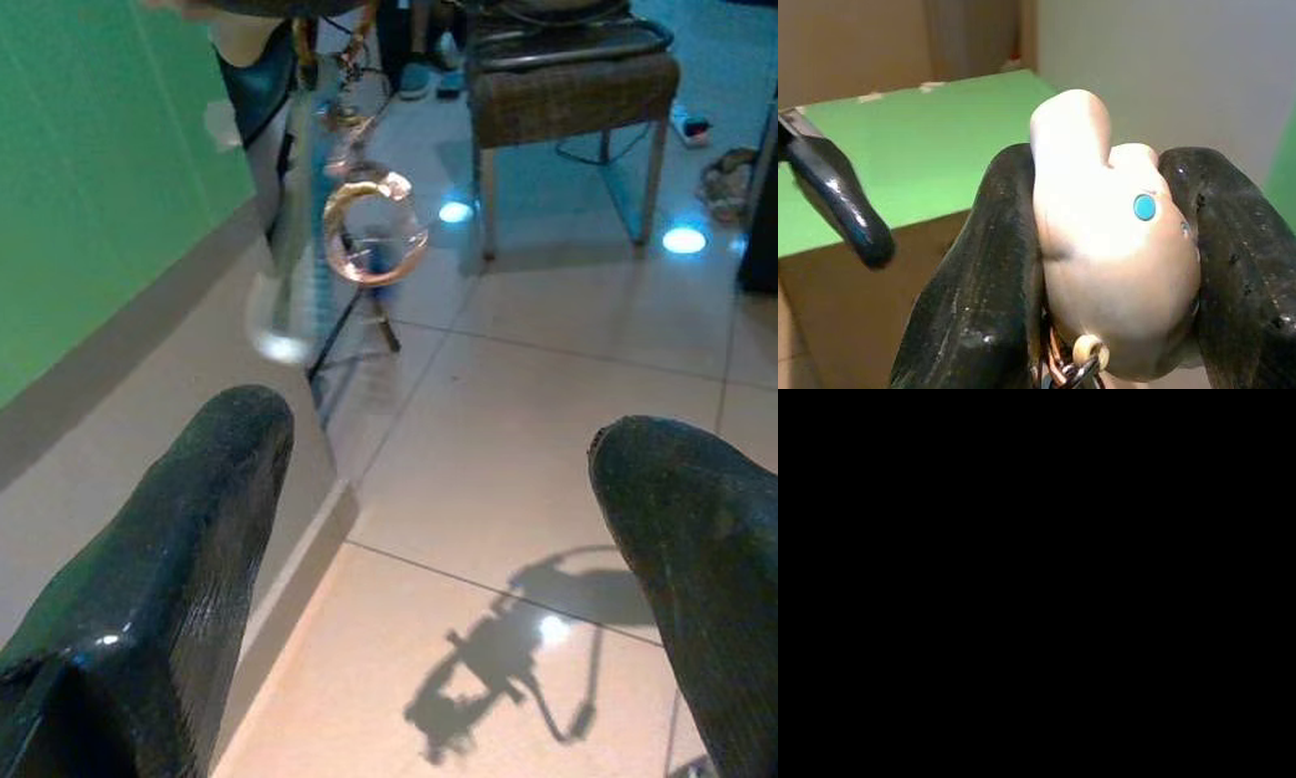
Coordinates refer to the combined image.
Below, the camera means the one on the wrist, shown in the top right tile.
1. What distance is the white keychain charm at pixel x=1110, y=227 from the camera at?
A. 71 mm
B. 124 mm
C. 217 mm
A
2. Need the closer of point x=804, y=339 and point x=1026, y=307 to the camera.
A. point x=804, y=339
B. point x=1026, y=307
B
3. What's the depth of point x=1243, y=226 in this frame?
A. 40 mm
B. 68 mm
B
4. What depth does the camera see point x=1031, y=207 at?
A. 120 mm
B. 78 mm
B
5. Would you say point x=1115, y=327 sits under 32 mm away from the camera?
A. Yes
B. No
B
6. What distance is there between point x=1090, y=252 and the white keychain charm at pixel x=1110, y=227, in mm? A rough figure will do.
4 mm
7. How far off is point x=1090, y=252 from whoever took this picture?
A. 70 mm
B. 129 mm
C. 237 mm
A
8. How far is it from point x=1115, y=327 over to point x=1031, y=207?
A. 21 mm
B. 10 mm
A
